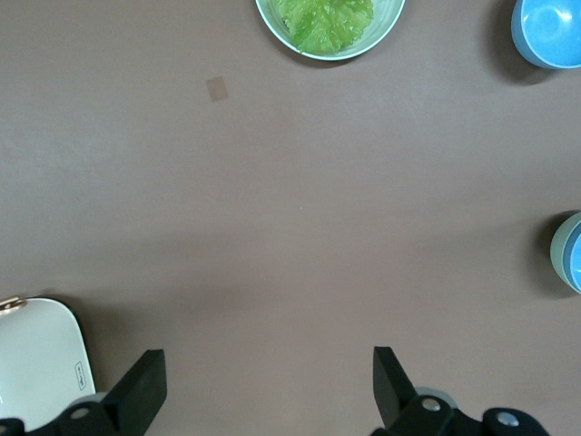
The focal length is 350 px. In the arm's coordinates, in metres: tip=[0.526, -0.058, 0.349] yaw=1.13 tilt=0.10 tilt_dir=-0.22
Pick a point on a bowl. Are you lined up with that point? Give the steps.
Bowl: at (372, 31)
Going straight down, the gripper lands at: (280, 219)
Error right in the image ≈ 0.124 m
Error up in the image ≈ 0.245 m
Image right, in the arm's axes = (cos(yaw), sin(yaw)) = (cos(1.13), sin(1.13)) = (0.427, 0.904)
Image up, in the arm's axes = (-sin(yaw), cos(yaw)) = (-0.904, 0.427)
Move = error right × image right + error up × image up = 0.124 × (0.427, 0.904) + 0.245 × (-0.904, 0.427) = (-0.169, 0.217) m
New position = tip + move = (0.526, -0.058) + (-0.169, 0.217) = (0.357, 0.159) m
Distance to move = √((-0.169)² + 0.217²) = 0.275 m
Lined up (within 0.02 m)? 0.275 ≥ 0.02, so no
